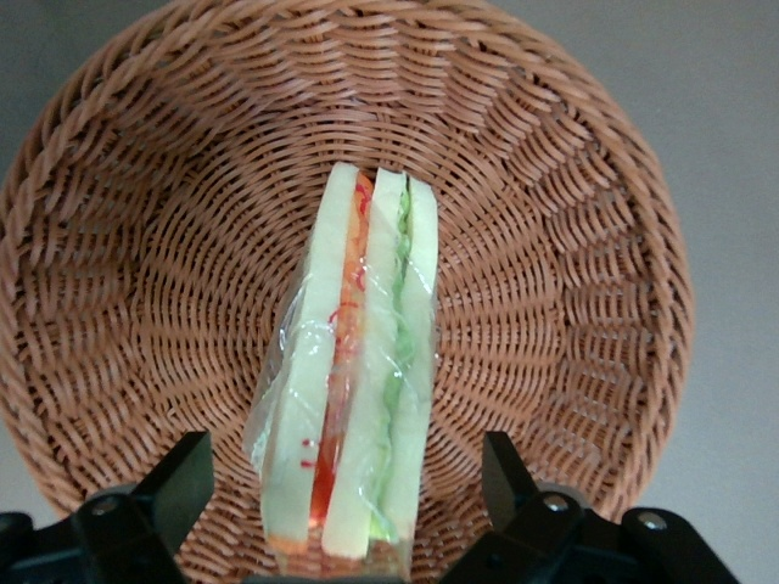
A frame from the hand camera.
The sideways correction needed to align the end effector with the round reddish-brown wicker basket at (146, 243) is 10.7cm to the left.
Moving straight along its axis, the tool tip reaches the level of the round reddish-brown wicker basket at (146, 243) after 7.8cm.
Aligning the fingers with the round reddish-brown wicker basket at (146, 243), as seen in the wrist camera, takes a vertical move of 6.7cm up.
